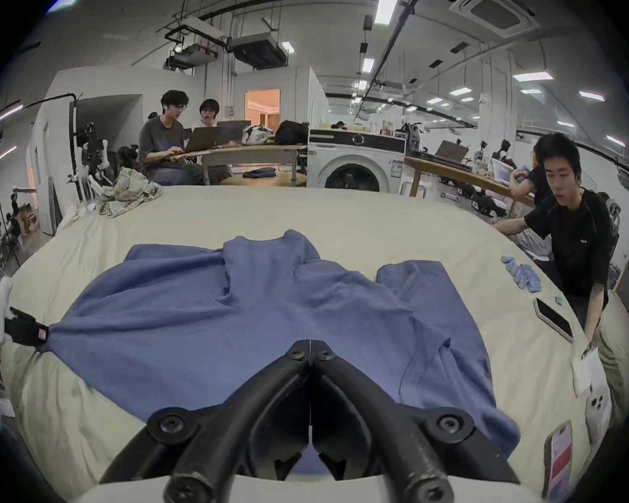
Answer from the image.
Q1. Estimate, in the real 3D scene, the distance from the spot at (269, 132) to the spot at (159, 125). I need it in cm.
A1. Just about 100.2 centimeters.

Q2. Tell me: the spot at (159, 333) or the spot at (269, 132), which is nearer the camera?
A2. The spot at (159, 333), it seems.

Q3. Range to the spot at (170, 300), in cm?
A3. 23.7 centimeters from the camera.

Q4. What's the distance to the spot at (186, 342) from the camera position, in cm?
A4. Somewhere near 18.9 centimeters.

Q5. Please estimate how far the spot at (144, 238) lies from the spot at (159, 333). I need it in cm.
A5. That's roughly 33.5 centimeters.

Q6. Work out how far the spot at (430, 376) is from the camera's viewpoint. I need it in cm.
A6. The camera is 16.3 centimeters from the spot at (430, 376).

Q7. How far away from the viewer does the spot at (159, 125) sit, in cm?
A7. That's 110.1 centimeters.

